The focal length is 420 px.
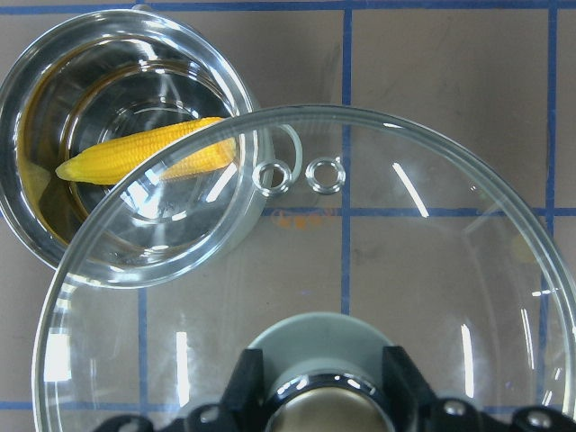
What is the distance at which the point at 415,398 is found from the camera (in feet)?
0.399

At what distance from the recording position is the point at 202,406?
12.1 cm

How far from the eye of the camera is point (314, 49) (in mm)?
479

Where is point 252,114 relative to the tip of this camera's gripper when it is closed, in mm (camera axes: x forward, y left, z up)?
(27, 29, 104)

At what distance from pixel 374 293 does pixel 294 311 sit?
0.308ft

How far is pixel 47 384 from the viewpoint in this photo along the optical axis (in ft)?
0.590

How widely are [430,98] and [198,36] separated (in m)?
0.271

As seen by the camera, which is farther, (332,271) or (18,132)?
(332,271)

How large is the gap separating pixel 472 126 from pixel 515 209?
0.329 meters

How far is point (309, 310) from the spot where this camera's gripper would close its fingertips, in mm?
305

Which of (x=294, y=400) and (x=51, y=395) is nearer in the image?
(x=294, y=400)

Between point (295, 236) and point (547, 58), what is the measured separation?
352 millimetres

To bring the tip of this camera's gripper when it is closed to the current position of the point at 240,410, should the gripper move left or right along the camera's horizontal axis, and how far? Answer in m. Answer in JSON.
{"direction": "left", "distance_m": 0.025}

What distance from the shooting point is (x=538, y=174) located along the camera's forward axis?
478mm

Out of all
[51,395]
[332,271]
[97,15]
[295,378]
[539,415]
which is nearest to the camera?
[539,415]

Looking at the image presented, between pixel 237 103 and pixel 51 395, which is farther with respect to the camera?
pixel 237 103

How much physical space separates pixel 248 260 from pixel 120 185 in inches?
11.51

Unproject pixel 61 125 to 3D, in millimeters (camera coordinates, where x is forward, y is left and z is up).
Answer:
(414, 231, 88)

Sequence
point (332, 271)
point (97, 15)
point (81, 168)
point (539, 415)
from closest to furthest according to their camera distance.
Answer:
point (539, 415)
point (97, 15)
point (81, 168)
point (332, 271)

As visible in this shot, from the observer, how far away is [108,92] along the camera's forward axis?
431 mm

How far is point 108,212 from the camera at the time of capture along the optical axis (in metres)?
0.184

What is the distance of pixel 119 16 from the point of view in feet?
1.151

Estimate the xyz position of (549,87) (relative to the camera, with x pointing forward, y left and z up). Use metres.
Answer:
(0.473, -0.293, 0.144)

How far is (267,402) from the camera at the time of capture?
13.0 centimetres

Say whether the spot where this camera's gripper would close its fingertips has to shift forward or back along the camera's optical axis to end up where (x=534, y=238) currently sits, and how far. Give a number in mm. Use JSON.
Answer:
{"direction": "forward", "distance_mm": 24}

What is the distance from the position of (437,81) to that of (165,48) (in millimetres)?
299

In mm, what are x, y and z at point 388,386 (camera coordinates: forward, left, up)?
(144, -33, -60)
